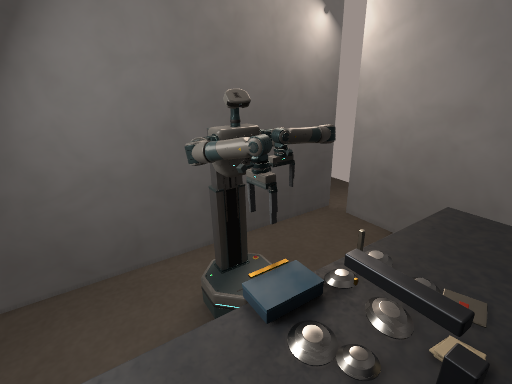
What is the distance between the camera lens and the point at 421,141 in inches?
104.63

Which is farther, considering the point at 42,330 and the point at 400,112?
the point at 400,112

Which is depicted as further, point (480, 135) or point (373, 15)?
point (373, 15)

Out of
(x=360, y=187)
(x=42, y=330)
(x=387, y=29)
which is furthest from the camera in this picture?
(x=360, y=187)

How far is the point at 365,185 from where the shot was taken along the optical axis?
10.856 ft

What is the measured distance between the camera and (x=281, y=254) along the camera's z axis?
2.780m

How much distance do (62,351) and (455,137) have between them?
343.1cm

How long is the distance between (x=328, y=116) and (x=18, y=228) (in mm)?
3212

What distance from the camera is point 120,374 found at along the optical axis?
30.08 inches

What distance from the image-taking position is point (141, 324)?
199.4 cm

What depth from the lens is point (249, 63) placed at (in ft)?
8.652

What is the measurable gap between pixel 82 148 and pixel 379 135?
2.844 metres

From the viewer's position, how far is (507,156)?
214.1cm

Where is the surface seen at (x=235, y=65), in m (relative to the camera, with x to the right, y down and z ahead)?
(-0.191, -1.180, 2.568)

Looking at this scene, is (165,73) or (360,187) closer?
(165,73)

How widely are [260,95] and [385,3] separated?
1.481 meters

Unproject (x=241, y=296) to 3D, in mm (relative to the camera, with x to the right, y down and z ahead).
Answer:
(-99, 711, 1872)

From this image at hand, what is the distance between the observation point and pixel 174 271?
8.415 feet

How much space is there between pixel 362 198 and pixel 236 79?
203.8 centimetres

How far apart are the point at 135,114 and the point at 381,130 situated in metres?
2.456

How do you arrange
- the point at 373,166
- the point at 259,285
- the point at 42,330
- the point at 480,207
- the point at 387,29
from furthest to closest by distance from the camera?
the point at 373,166 > the point at 387,29 > the point at 480,207 > the point at 42,330 > the point at 259,285

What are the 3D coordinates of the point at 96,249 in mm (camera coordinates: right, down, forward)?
(-1373, 495, 2369)

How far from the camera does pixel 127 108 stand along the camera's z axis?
218.8cm
